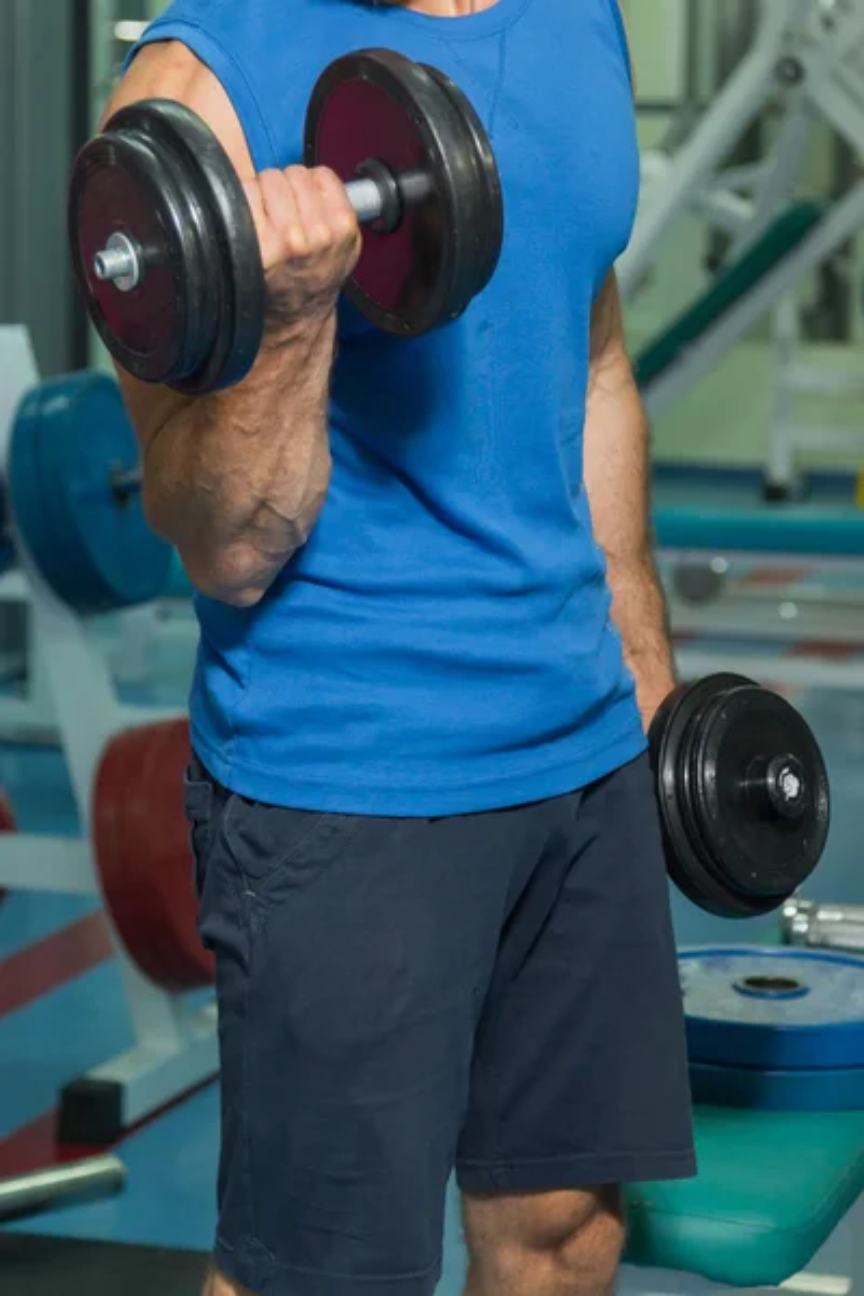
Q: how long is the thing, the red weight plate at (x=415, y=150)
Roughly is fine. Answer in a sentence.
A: The estimate for the length of the red weight plate at (x=415, y=150) is 0.2 m.
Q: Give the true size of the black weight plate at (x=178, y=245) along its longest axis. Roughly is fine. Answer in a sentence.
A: The longest measurement of the black weight plate at (x=178, y=245) is around 0.2 m.
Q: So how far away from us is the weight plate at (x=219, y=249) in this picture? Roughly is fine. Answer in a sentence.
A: Judging by eye, the weight plate at (x=219, y=249) is 2.4 m from the camera.
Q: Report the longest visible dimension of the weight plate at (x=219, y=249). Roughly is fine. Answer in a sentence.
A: The maximum extent of the weight plate at (x=219, y=249) is roughly 0.2 m.
